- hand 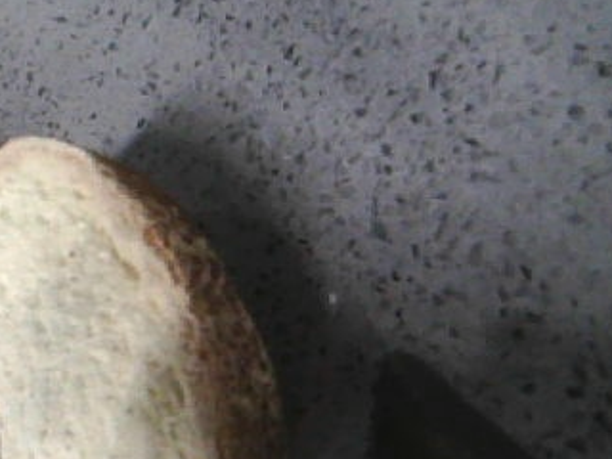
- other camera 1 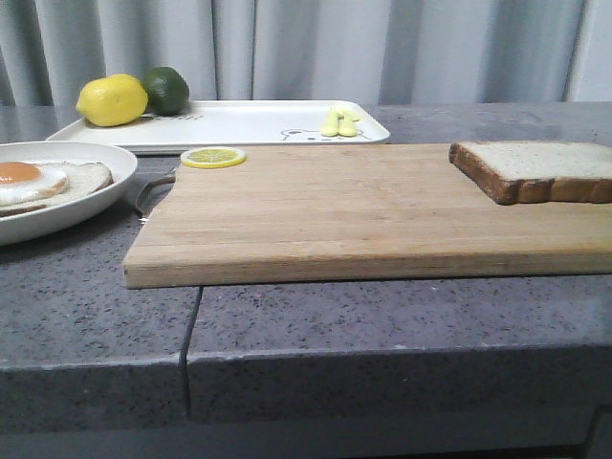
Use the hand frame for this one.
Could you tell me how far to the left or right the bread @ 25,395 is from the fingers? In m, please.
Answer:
0.029 m to the left
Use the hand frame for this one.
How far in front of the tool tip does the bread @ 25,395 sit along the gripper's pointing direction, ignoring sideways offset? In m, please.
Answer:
around 0.040 m
